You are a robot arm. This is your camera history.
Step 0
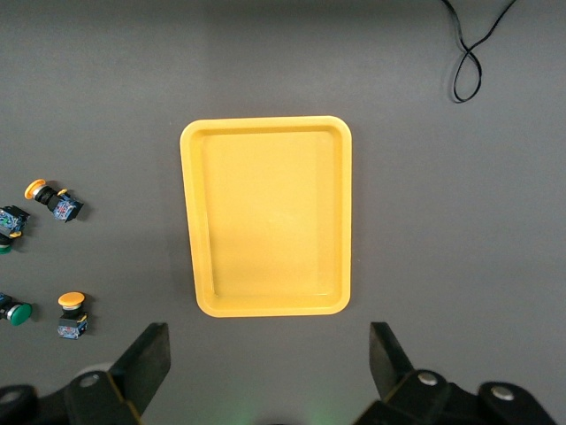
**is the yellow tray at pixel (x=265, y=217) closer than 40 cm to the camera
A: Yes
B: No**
B

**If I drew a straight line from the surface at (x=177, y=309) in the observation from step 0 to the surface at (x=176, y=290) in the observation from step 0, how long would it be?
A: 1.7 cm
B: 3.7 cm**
B

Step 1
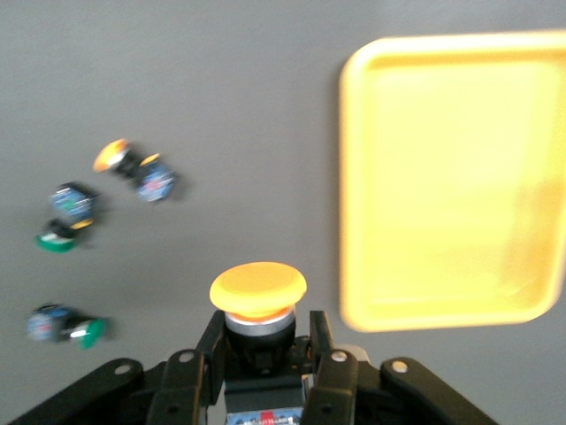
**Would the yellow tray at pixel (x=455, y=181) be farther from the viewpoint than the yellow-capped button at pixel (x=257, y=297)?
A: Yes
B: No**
A

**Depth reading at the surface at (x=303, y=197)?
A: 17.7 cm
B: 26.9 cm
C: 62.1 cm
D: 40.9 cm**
D

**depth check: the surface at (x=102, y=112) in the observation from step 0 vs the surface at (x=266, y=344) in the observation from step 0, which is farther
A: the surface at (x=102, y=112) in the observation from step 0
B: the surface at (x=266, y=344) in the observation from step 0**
B

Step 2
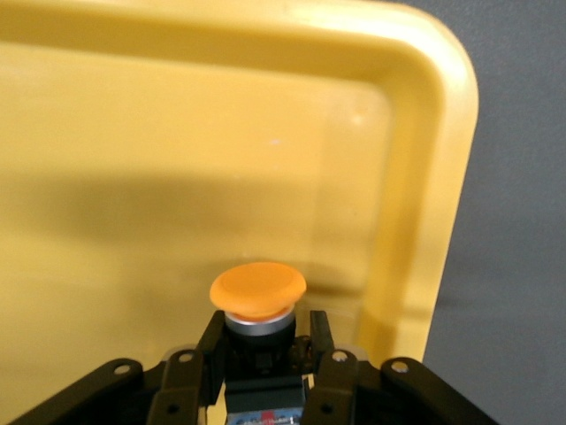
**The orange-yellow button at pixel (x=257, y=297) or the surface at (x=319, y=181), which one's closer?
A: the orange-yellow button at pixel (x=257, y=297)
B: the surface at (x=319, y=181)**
A

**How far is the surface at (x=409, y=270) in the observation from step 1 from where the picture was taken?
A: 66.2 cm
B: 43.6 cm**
B

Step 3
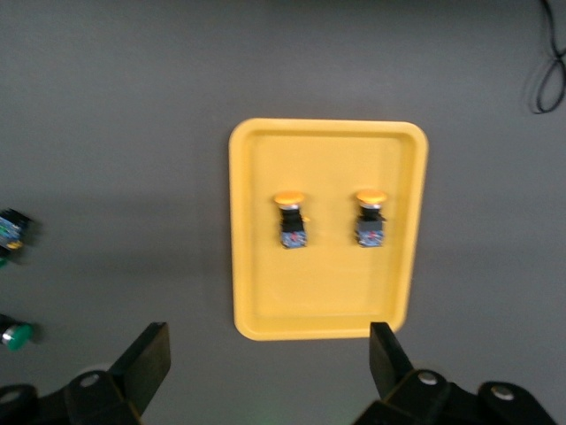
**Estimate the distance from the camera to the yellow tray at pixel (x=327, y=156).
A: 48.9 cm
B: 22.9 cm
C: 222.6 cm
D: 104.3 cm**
A

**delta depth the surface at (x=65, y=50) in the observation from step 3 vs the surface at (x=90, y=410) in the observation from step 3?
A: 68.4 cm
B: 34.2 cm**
B

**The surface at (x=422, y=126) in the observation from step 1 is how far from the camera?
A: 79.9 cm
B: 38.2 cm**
B

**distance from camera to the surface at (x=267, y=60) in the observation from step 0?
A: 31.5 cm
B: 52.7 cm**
B

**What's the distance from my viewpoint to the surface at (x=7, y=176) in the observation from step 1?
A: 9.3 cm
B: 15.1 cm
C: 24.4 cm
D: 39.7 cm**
D

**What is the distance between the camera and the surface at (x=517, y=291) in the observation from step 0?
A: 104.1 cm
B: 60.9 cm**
B

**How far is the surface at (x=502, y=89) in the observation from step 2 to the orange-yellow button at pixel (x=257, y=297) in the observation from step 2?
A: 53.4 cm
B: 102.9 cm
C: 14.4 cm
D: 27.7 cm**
C

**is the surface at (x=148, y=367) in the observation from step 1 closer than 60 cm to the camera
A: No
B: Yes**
B

